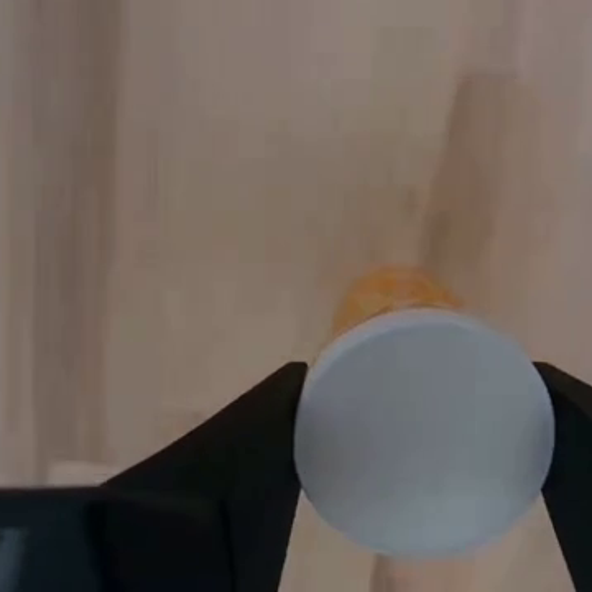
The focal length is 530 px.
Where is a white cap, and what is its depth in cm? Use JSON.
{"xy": [423, 438], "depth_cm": 8.8}
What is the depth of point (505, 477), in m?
0.090
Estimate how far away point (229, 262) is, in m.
0.188
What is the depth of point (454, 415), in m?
0.087
